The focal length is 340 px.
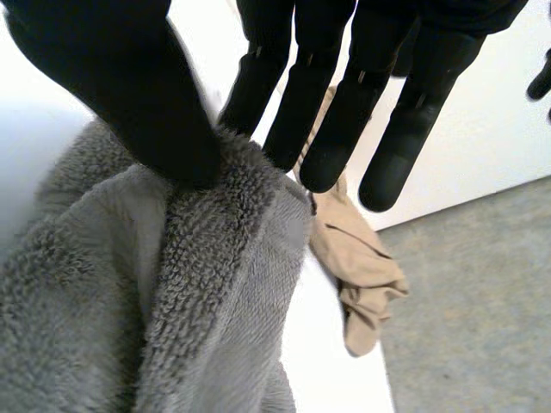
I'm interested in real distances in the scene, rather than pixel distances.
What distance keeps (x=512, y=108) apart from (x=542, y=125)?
0.265ft

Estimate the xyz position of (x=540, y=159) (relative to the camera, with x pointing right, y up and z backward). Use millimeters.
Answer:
(562, 93, -705)

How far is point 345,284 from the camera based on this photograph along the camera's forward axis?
1.556 feet

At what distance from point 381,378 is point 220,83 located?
1.756 ft

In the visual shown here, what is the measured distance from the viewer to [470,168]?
28.19 inches

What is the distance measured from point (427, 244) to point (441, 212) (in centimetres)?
9.6

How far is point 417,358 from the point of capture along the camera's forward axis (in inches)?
24.52

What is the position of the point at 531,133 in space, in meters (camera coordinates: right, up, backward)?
(0.508, 0.137, -0.658)

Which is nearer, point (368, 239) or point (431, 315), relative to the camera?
point (368, 239)

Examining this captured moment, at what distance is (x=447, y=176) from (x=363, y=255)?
38.9 cm

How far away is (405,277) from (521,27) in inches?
19.71

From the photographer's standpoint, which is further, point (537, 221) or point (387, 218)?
point (387, 218)

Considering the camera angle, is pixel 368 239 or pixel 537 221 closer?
pixel 368 239

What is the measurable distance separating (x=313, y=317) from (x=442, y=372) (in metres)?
0.374

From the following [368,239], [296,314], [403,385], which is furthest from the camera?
[403,385]

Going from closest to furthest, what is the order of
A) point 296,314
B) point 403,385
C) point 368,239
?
1. point 296,314
2. point 368,239
3. point 403,385

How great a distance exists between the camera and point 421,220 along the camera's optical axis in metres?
0.825

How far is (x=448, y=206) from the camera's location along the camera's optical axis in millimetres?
792

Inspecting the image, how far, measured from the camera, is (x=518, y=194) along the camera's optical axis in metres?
0.741

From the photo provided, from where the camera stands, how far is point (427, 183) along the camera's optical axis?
0.750 metres

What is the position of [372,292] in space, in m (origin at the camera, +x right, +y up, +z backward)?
(0.137, -0.122, -0.464)

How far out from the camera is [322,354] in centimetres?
35.3

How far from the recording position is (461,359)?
587mm
